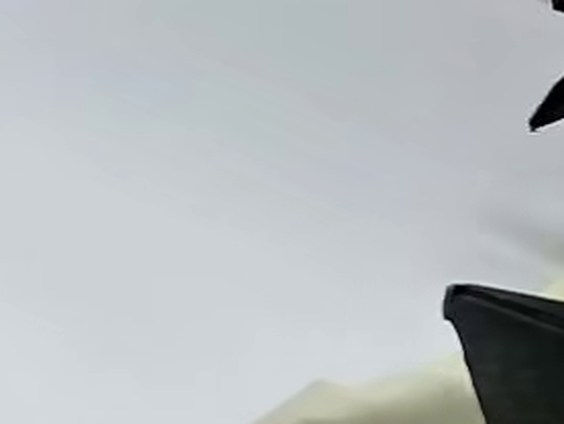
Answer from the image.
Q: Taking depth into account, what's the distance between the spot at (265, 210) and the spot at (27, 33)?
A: About 22.2 cm
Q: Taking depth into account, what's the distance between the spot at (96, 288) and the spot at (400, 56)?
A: About 35.5 cm
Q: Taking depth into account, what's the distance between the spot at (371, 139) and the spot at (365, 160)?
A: About 2.8 cm
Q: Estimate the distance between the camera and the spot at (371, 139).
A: About 39.3 cm
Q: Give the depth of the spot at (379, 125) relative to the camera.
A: About 41.1 cm
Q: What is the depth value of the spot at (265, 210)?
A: About 30.8 cm
